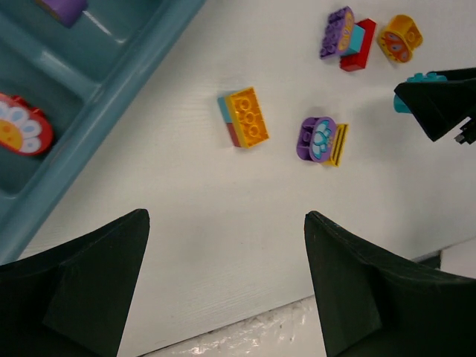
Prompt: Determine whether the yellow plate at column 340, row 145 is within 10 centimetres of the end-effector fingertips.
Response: Nope.

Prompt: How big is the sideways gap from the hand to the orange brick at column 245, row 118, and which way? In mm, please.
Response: Right: 16 millimetres.

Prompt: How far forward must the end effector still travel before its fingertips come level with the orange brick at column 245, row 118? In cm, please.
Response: Around 18.5 centimetres.

